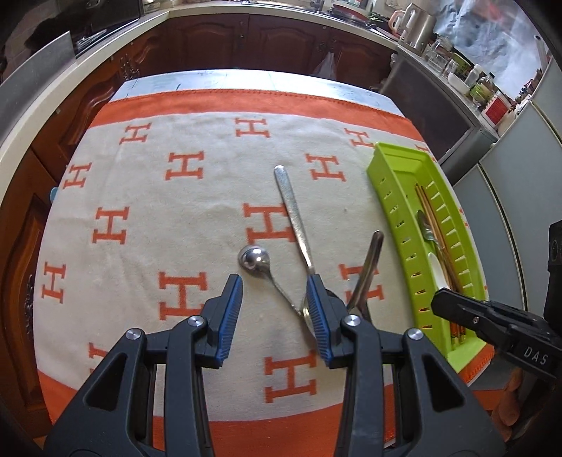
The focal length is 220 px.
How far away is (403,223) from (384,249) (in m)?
0.04

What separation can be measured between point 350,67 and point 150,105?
3.260 ft

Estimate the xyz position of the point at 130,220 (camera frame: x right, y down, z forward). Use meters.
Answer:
(-0.152, -0.001, 0.192)

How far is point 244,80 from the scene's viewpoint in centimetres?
35.9

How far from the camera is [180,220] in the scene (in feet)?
0.67

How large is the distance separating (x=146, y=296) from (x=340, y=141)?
31.7 cm

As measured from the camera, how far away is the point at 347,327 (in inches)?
2.94

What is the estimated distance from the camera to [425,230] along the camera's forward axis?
24.0 cm

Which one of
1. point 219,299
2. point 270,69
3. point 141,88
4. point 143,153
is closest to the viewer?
point 219,299

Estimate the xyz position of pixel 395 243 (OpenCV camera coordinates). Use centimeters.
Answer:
(14.6, 2.7, 23.4)

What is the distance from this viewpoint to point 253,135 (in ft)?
0.90

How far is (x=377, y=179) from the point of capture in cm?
25.8

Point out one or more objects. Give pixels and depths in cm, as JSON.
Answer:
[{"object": "long-handled steel spoon", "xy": [293, 211], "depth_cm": 22.7}, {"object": "small round-bowled steel teaspoon", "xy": [254, 259], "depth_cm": 19.6}, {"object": "cream-and-orange H-patterned cloth", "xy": [148, 197], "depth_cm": 20.7}, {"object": "flat handle", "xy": [369, 267], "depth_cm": 18.7}]

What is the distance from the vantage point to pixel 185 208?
0.21 meters

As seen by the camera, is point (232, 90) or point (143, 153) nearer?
point (143, 153)

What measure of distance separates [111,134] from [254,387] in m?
0.37

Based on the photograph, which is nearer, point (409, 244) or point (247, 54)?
point (409, 244)

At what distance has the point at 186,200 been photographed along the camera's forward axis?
0.21 meters
